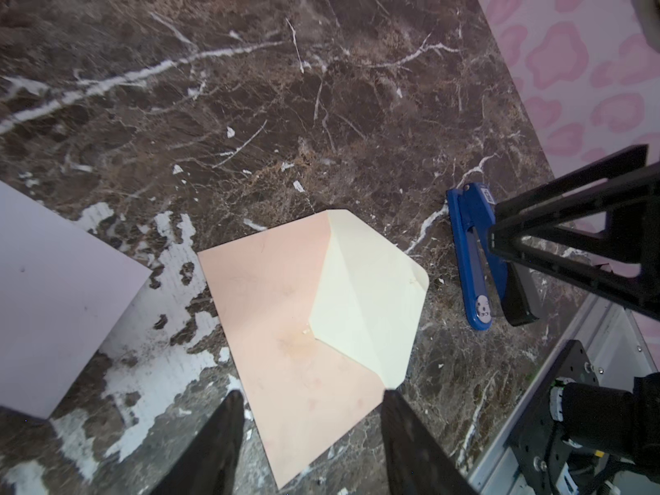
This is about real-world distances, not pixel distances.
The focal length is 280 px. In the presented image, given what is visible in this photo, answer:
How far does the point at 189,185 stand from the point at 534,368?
17.00 inches

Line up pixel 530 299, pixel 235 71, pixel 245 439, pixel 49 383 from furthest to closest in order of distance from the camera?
pixel 530 299, pixel 235 71, pixel 245 439, pixel 49 383

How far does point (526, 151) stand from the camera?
1.535ft

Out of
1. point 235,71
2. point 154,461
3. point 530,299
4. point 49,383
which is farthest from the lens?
point 530,299

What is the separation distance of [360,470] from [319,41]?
1.221 feet

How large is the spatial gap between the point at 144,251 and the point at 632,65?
0.676m

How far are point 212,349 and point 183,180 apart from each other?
11.4 centimetres

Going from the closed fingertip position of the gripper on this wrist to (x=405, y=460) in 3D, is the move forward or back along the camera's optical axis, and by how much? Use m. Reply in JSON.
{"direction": "back", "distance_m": 0.020}

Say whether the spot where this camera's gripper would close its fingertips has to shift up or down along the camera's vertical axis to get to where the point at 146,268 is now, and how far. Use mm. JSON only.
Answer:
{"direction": "up", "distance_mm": 38}

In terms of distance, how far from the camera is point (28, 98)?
158mm

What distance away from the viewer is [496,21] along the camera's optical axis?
532 millimetres

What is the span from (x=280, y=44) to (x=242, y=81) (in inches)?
2.44

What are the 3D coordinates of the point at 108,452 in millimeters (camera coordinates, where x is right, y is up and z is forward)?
(-125, -108, 147)

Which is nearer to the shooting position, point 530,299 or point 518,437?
point 530,299

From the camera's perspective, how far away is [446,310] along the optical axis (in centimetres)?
30.4

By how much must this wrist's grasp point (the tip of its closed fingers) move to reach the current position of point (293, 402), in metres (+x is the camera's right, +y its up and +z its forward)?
(-0.020, -0.056, 0.109)

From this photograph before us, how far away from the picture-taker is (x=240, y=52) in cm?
23.8

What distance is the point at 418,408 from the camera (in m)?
0.260

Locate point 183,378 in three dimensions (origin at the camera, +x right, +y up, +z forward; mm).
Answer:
(-94, -78, 172)

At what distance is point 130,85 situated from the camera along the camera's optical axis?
7.43 inches

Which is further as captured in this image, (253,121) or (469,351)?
(469,351)

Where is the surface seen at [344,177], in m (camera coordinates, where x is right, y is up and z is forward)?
(0.012, 0.063, 0.269)

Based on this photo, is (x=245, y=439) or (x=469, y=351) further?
(x=469, y=351)

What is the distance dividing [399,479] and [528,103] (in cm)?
65.7

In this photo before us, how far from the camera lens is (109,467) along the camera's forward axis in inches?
5.76

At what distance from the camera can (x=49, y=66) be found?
0.166m

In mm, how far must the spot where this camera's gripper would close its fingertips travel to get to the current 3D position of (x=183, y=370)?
120
